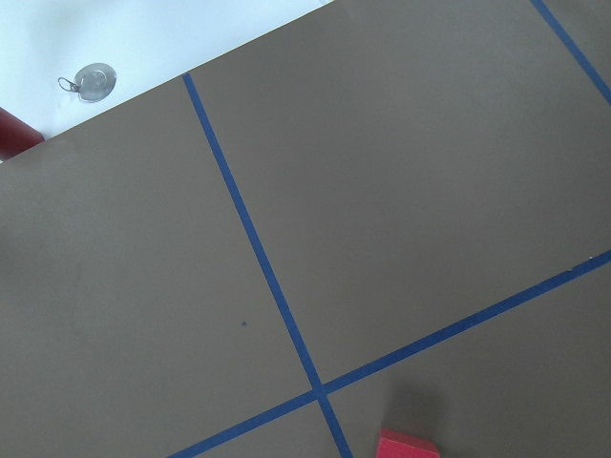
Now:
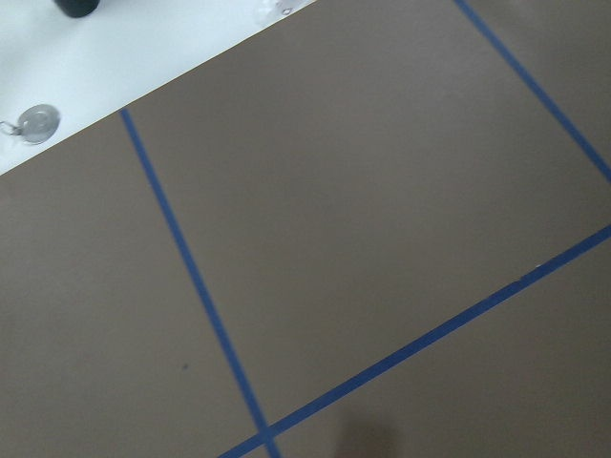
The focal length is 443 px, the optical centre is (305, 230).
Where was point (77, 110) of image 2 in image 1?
[134, 71]
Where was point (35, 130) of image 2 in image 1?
[92, 88]
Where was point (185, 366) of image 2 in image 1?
[244, 325]
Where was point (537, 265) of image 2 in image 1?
[589, 254]
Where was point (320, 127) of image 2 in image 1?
[383, 105]
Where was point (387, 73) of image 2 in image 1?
[452, 57]
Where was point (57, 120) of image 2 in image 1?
[114, 80]
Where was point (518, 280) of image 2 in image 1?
[569, 266]
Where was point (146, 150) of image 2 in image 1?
[211, 116]
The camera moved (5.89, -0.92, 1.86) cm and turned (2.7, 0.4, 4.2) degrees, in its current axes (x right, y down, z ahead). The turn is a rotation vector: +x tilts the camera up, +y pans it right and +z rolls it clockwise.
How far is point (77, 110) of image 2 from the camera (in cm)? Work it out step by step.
Same point in image 1: (134, 71)
Lens distortion: small
Corrected for the turn = (134, 71) rotated by (-2.7, -0.4, -4.2) degrees = (123, 107)
Parallax in x = 123 - 77 = 46 px
Pixels from centre = 123 - 305 = -182 px
Depth = (focal length · move right - pixels from centre · move ahead) / parallax = (443 · 5.89 - (-182) · 1.86) / 46 = (2609.27 - (-338.52)) / 46 = 2947.79 / 46 = 64.1 cm
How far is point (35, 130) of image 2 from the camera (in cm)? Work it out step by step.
Same point in image 1: (92, 88)
Lens distortion: small
Corrected for the turn = (92, 88) rotated by (-2.7, -0.4, -4.2) degrees = (82, 126)
Parallax in x = 82 - 35 = 47 px
Pixels from centre = 82 - 305 = -223 px
Depth = (focal length · move right - pixels from centre · move ahead) / parallax = (443 · 5.89 - (-223) · 1.86) / 47 = (2609.27 - (-414.78)) / 47 = 3024.05 / 47 = 64.3 cm
